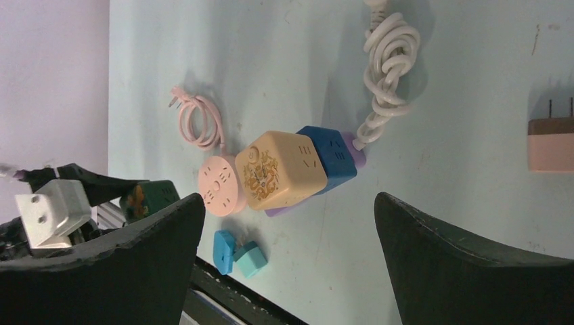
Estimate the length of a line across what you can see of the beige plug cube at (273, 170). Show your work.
True span: about 7.4 cm
Opposite edges: (241, 184), (316, 153)
Span in pixels = sqrt((316 - 241)^2 + (184 - 153)^2) = 81 px
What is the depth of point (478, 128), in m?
0.281
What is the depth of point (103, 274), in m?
0.070
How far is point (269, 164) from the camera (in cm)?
24.4
